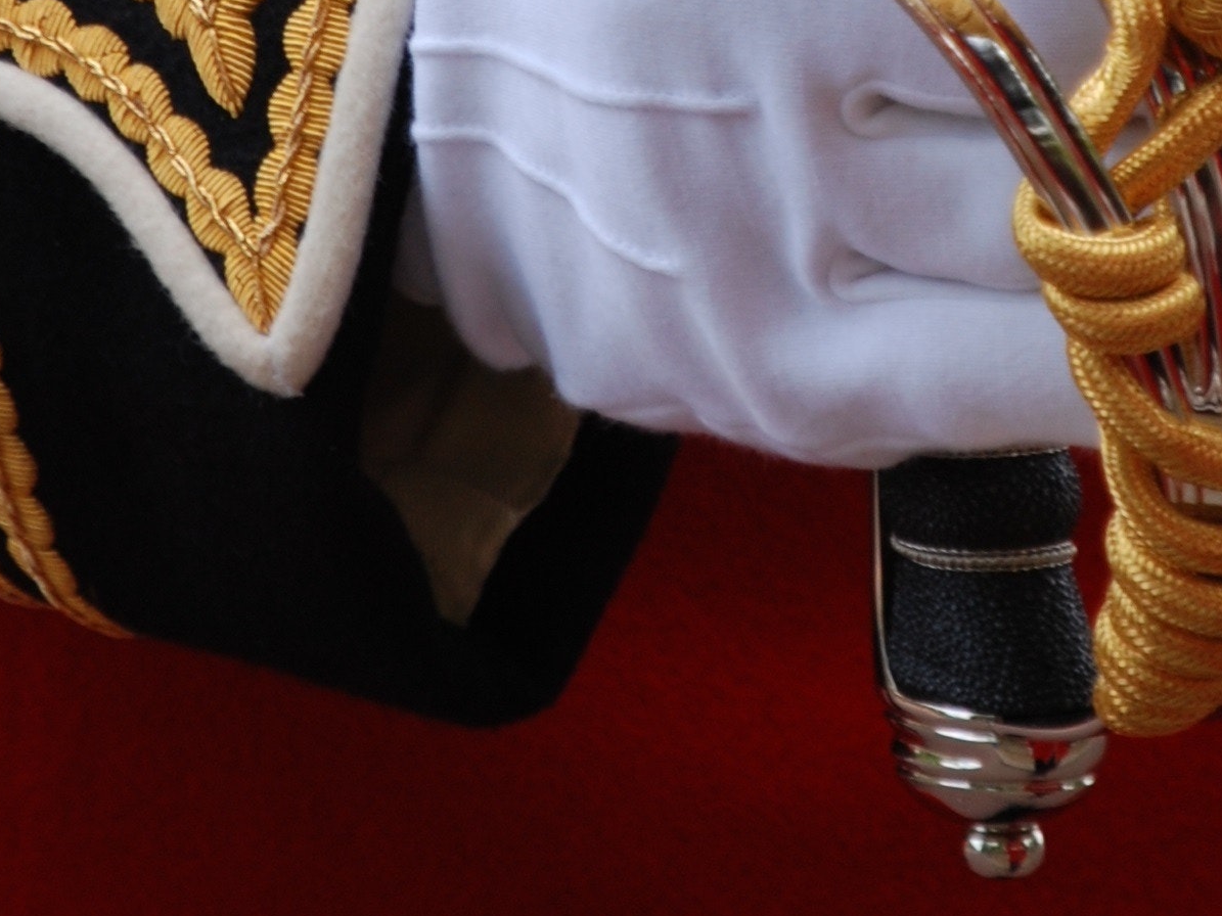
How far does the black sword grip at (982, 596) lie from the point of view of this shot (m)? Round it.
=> 0.59
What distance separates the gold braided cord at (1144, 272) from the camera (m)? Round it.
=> 0.55
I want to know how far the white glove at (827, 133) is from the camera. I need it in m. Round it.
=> 0.60
